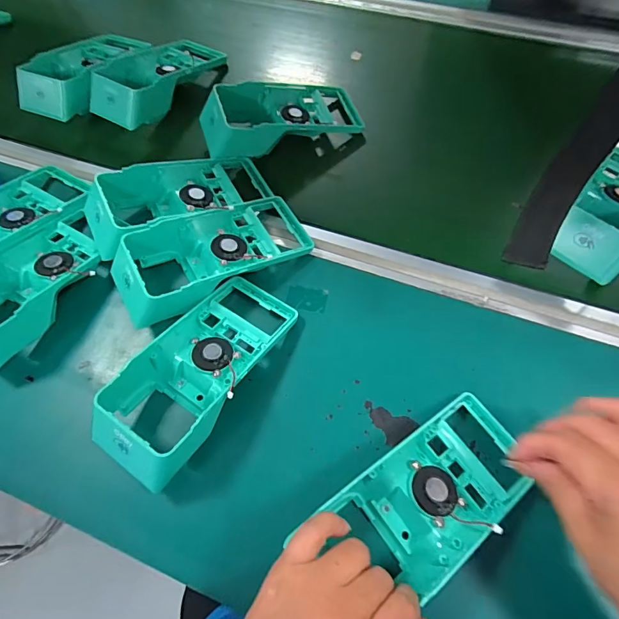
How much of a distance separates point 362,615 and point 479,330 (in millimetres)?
250

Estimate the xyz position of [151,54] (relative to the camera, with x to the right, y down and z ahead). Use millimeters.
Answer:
(-216, -350, 562)

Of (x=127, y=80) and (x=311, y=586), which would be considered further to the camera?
(x=127, y=80)

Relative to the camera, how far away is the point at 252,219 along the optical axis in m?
0.422

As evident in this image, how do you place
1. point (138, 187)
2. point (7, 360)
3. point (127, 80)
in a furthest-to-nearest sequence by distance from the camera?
point (127, 80) → point (138, 187) → point (7, 360)

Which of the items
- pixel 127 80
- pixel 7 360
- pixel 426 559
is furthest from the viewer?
pixel 127 80

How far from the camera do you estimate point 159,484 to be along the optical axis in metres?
0.306

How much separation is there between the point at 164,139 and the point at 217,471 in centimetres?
41.1

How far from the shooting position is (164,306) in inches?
14.22

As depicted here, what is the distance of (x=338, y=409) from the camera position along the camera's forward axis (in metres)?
0.355

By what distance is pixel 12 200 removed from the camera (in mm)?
453

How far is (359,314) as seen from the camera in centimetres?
39.1

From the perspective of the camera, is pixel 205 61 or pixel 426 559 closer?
pixel 426 559

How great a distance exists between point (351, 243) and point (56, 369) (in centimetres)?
31.5

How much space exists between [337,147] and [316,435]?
1.133 feet

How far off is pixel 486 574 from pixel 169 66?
65.9cm

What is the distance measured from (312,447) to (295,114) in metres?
0.382

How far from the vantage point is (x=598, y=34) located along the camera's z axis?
1.897ft

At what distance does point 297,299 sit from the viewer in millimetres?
402

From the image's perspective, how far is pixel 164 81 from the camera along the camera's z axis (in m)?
0.513

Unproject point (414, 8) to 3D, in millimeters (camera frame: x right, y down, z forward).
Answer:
(157, -452, 615)

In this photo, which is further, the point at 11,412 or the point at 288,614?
the point at 11,412

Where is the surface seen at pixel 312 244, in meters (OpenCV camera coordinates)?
(0.003, -0.066, 0.419)
